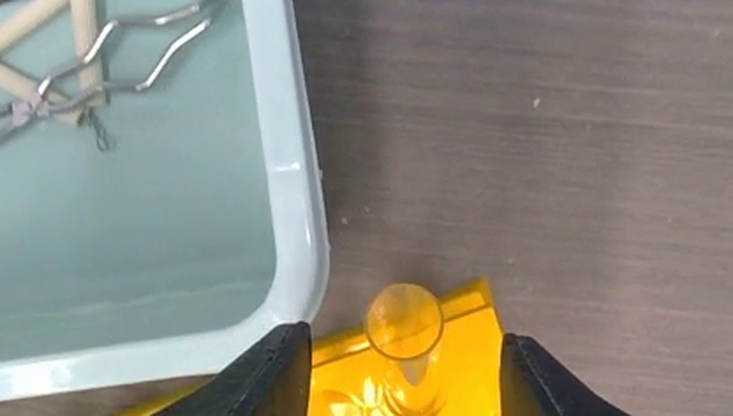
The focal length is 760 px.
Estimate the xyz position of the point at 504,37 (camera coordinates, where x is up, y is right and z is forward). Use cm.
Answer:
(7.7, 6.4, 35.1)

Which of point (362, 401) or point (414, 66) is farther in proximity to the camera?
point (414, 66)

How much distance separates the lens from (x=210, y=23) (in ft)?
1.182

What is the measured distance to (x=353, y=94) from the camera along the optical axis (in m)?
0.358

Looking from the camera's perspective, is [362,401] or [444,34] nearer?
[362,401]

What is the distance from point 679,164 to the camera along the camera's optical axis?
34.1 cm

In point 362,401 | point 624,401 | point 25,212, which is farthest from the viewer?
point 25,212

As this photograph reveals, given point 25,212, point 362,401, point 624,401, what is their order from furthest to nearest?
point 25,212
point 624,401
point 362,401

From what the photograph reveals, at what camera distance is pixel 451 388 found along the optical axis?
0.845 ft

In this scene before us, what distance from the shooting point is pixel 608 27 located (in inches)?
13.64

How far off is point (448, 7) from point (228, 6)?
0.101 meters

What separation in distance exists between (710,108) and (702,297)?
8.6cm

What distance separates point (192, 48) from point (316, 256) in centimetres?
18.5

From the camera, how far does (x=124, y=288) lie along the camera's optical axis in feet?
1.174

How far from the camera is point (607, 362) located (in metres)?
0.342

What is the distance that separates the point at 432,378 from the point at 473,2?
0.596 feet

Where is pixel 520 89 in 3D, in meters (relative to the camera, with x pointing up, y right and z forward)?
(0.054, 0.071, 0.350)

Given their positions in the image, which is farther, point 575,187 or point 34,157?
point 34,157

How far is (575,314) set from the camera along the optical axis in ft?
1.128

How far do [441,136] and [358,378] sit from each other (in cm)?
13.4

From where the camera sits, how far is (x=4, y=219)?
36.9cm

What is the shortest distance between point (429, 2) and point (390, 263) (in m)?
0.121

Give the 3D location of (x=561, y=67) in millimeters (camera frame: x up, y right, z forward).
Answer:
(64, 89, 348)
